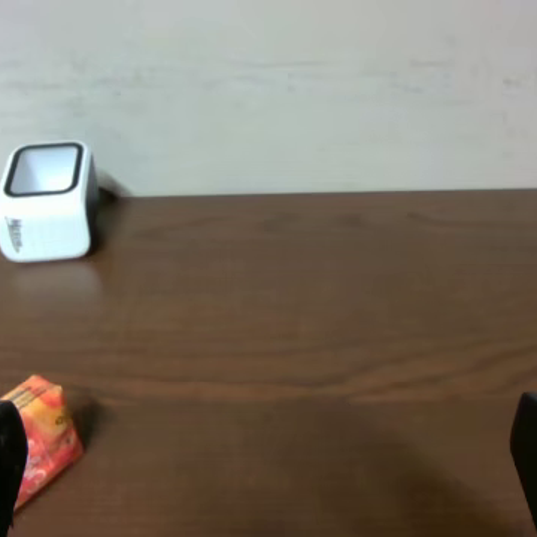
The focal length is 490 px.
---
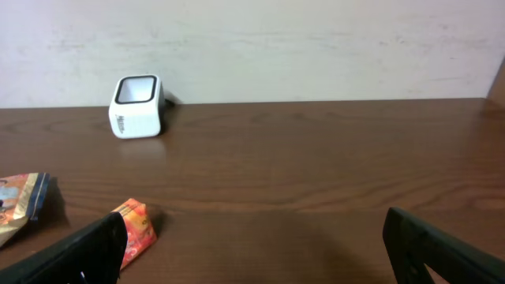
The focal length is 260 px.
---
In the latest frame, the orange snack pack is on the left.
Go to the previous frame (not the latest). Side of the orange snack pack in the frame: left.
